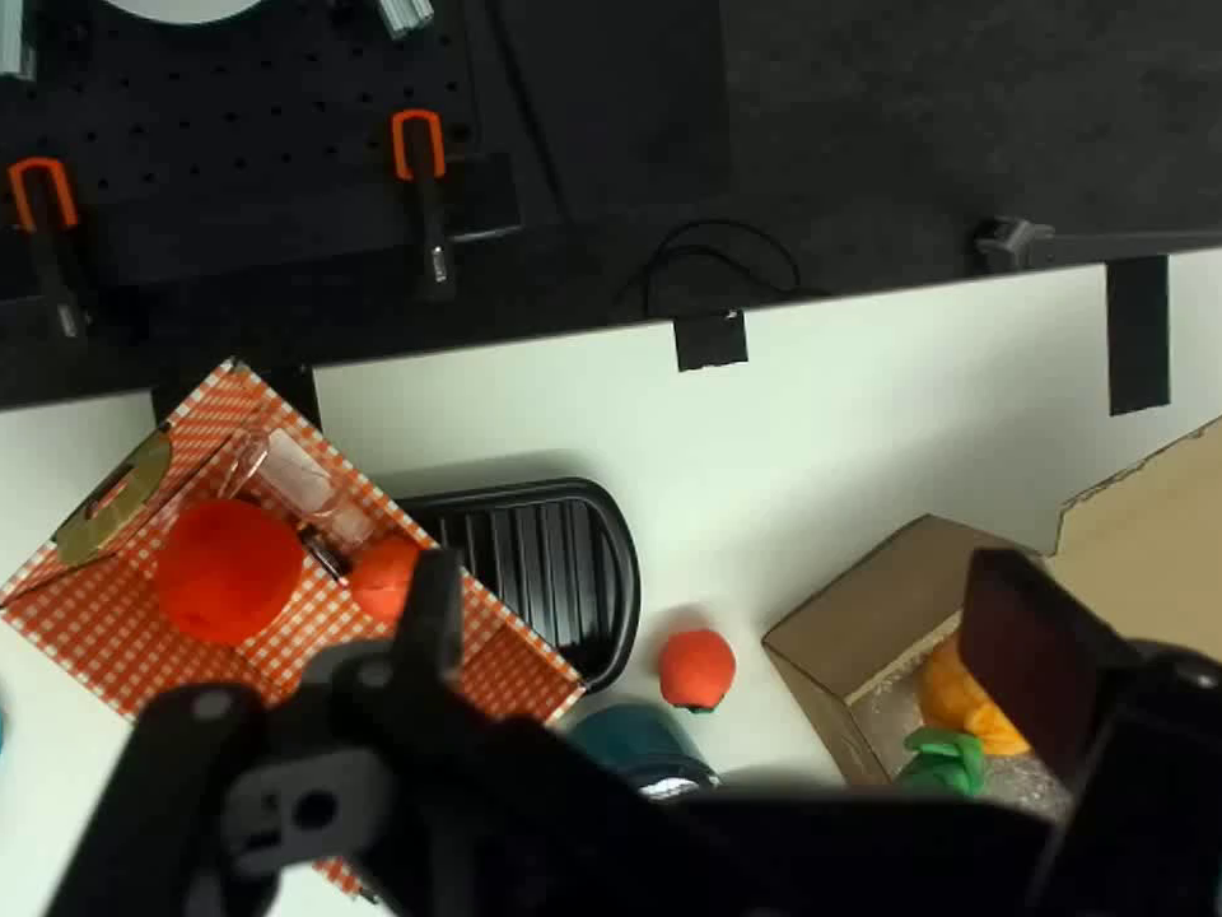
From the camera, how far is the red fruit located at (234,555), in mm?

504mm

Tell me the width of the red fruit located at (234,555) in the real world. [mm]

74mm

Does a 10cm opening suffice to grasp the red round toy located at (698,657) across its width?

yes

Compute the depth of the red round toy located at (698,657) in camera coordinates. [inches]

25.0in

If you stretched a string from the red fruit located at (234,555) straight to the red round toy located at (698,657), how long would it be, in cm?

31.4cm

